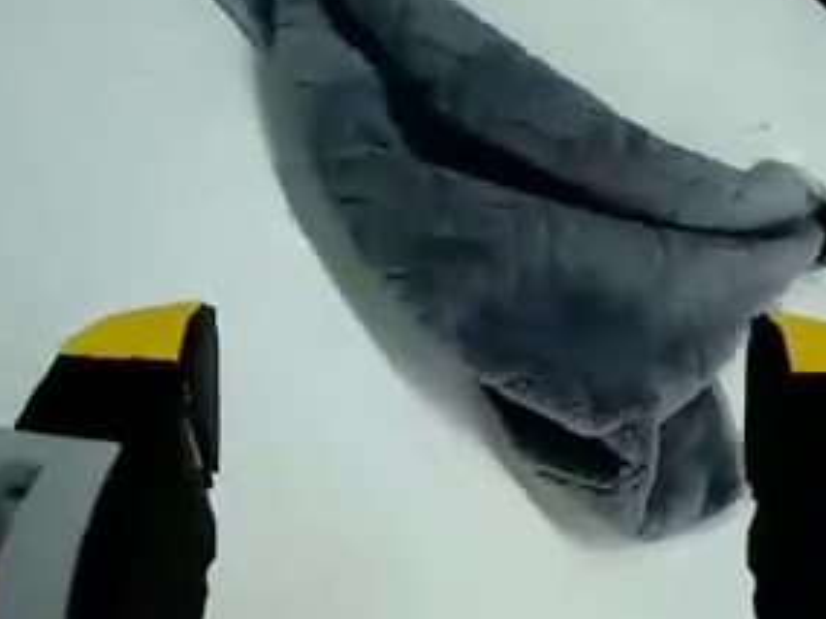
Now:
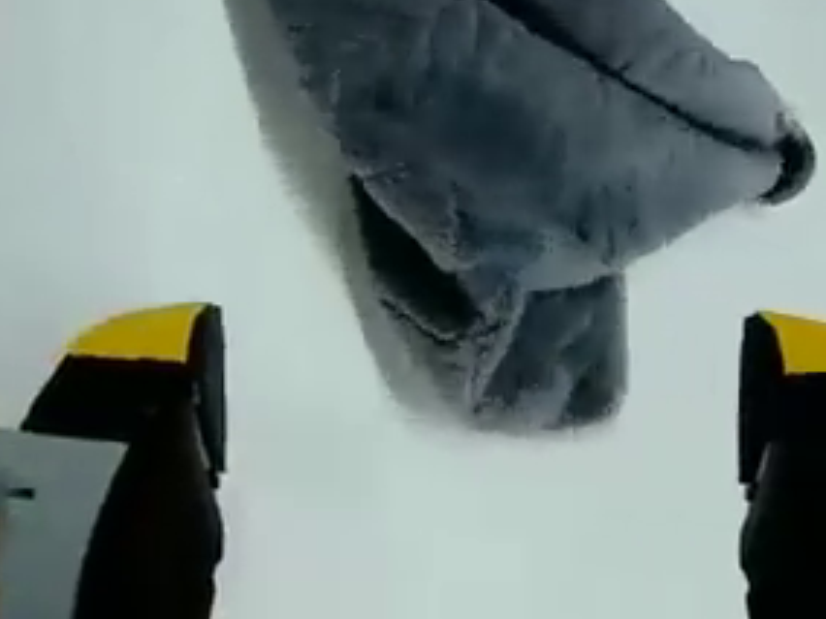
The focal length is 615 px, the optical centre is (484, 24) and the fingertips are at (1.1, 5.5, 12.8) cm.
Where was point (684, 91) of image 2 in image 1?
[726, 214]
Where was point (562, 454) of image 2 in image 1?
[708, 539]
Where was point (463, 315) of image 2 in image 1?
[613, 466]
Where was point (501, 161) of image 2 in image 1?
[598, 332]
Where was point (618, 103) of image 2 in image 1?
[674, 245]
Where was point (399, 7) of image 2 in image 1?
[480, 234]
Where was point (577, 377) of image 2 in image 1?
[708, 476]
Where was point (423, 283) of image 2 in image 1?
[573, 452]
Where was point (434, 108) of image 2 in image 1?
[535, 311]
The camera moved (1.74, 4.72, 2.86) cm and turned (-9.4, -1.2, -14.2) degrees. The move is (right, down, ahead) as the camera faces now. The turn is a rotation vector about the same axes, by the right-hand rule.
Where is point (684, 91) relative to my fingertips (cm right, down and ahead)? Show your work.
Match in image 1: (726, 214)
Lens distortion: too large to triangulate
Depth ~ 26.0 cm
Right of the camera ~ 8.8 cm
Down from the camera ~ 3.0 cm
Offset = (right, down, depth) - fingertips = (8.8, 3.0, 26.0) - (1.1, 5.5, 12.8) = (7.7, -2.5, 13.2) cm
Between the fingers? no
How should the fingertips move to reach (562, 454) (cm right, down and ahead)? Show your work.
Match in image 1: (708, 539)
Lens distortion: too large to triangulate
Depth ~ 18.8 cm
Right of the camera ~ 2.9 cm
Down from the camera ~ 16.2 cm
Offset = (right, down, depth) - fingertips = (2.9, 16.2, 18.8) - (1.1, 5.5, 12.8) = (1.8, 10.7, 6.0) cm
Between the fingers? no
